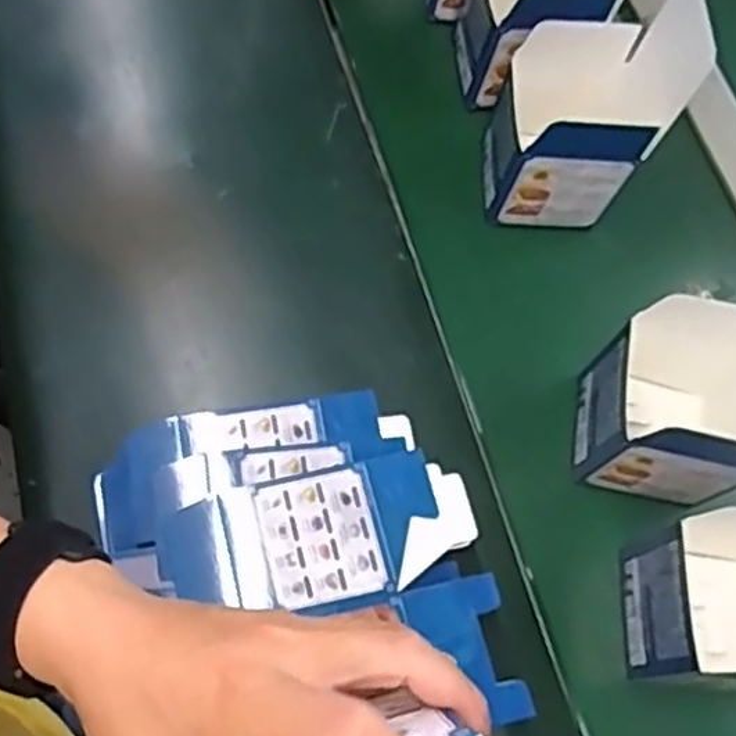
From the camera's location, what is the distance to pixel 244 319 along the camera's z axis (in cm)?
63.2

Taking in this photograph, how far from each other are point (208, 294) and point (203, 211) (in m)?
0.075

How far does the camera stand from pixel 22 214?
0.669 meters

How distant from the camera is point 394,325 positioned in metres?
0.627

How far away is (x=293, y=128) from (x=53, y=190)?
0.658 ft

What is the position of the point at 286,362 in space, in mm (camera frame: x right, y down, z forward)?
(-61, -4, 622)

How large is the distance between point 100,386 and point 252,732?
1.325 feet

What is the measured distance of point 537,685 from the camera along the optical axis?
0.576 meters

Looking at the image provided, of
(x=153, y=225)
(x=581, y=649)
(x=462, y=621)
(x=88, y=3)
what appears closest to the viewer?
(x=462, y=621)

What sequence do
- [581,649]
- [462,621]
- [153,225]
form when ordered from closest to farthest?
[462,621] → [581,649] → [153,225]

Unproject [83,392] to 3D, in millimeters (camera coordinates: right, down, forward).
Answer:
(-209, 18, 613)

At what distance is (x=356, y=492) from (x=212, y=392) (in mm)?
145

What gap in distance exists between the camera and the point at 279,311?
635 millimetres

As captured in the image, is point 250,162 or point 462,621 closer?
point 462,621

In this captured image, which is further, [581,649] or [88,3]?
[88,3]

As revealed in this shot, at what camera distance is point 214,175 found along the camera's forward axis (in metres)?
0.682

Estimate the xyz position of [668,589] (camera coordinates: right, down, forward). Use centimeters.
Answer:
(16.5, 12.5, 52.9)

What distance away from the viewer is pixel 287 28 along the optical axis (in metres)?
0.720

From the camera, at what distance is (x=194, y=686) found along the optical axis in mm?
269

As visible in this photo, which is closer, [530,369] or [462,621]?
[462,621]

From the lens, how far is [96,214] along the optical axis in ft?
2.195

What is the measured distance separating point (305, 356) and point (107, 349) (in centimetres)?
14.8

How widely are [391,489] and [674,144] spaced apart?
13.45 inches
